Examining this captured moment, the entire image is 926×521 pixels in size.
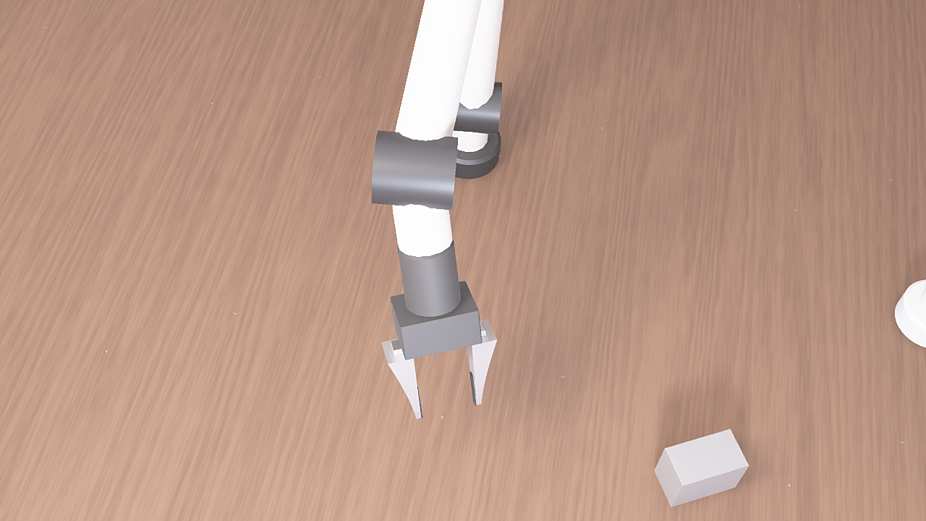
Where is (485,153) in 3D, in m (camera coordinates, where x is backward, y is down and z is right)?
(-1.377, -0.129, 0.027)

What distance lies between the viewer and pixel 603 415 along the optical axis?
1225 mm

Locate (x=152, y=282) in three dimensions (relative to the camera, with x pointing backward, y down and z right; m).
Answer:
(-1.285, 0.025, -0.351)

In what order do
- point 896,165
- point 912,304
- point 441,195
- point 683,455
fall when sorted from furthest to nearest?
point 896,165
point 912,304
point 683,455
point 441,195

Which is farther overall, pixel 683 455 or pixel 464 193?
pixel 464 193

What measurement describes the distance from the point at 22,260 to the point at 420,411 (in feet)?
1.733

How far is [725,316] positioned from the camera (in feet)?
4.287

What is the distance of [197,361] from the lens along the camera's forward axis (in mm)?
1232

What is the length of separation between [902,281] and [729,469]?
1.250ft

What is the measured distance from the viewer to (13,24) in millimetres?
1499

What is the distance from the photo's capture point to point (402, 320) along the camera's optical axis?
1004 millimetres

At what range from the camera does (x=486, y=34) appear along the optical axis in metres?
1.226

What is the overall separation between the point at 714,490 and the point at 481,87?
0.508m

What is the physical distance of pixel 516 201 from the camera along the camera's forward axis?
4.537ft

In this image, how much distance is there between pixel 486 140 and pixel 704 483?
0.491 meters

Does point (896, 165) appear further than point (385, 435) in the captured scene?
Yes

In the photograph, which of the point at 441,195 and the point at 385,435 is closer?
the point at 441,195

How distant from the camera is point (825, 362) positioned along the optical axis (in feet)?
4.200

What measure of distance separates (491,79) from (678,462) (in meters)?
0.472

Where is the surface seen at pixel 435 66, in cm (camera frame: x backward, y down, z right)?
(-94.2, -16.1, -2.2)

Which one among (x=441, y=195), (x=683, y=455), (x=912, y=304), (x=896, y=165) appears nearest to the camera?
(x=441, y=195)

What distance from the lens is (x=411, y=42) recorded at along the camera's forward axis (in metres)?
1.526

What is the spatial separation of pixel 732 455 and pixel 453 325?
342mm
